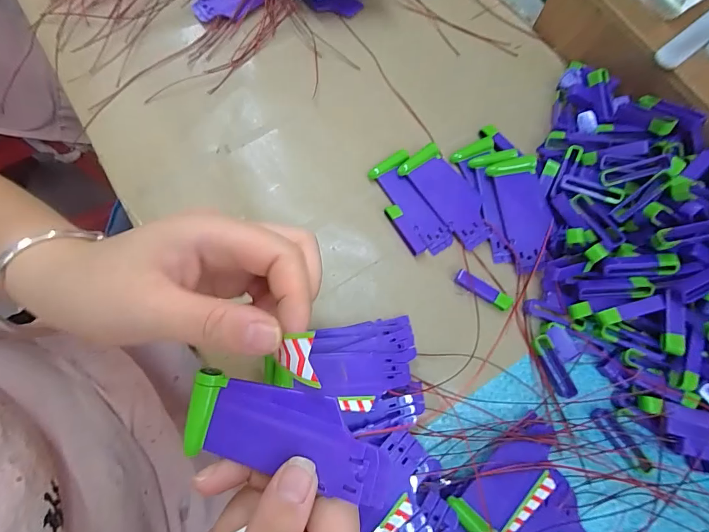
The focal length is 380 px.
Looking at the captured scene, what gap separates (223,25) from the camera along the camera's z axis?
1.183 ft

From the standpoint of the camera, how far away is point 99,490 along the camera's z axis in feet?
0.807

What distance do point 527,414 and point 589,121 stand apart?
0.803ft

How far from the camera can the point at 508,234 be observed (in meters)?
0.299

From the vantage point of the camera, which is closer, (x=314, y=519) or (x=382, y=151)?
(x=314, y=519)

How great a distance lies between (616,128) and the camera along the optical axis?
12.09 inches

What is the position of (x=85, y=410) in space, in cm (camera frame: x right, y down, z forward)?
(-20.1, 10.8, 28.3)

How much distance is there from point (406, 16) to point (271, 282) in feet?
1.119

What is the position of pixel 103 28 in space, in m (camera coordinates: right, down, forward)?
(-0.237, -0.224, 0.357)

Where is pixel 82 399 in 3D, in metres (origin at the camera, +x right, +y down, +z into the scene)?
(-0.208, 0.102, 0.289)

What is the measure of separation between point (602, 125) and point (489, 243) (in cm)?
13.6

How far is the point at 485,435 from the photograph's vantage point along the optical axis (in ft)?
0.856

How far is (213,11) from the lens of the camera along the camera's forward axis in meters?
0.362

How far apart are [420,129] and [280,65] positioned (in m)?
0.148

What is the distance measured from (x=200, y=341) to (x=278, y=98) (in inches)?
10.67

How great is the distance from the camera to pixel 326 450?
0.154 m

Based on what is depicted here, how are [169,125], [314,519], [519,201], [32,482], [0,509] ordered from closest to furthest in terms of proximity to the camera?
[314,519], [0,509], [32,482], [519,201], [169,125]

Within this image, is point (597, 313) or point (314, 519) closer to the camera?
point (314, 519)

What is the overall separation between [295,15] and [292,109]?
10.0cm

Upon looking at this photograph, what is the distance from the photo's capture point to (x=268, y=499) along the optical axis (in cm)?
14.4

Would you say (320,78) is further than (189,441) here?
Yes

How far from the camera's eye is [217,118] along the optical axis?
13.38 inches

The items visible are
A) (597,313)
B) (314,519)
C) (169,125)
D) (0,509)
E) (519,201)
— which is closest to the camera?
(314,519)
